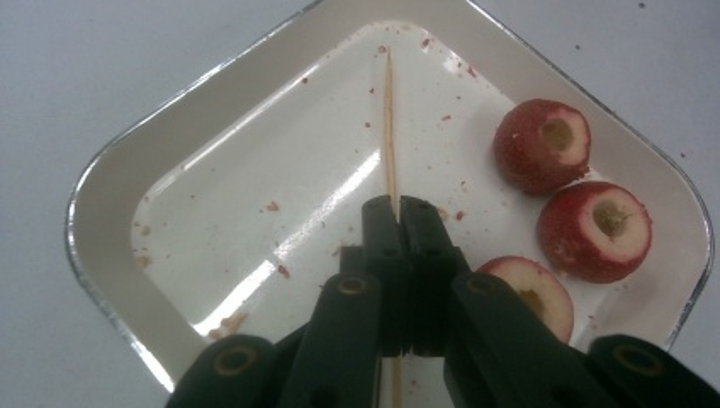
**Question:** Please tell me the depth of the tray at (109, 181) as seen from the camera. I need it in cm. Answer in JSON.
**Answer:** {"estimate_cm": 10.3}

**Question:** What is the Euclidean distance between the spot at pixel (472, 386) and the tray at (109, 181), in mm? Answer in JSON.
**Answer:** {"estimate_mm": 106}

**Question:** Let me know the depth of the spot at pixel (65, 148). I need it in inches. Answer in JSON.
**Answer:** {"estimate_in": 4.7}

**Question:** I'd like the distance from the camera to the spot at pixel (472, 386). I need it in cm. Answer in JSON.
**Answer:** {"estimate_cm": 6.1}

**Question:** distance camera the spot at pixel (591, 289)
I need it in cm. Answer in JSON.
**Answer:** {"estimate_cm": 12.2}

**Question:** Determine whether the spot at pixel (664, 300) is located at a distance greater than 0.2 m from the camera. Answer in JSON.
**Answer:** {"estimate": false}

